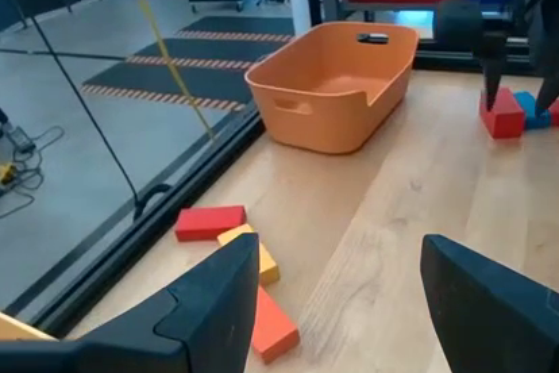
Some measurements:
Picture the camera frozen in place: which way must the dark blue block seen at 535,123 move to reach the horizontal centre of the image?
Answer:
left
gripper goes 720 mm forward, fingertips short of the dark blue block seen at 535,123? Return a boolean.
Answer:
false
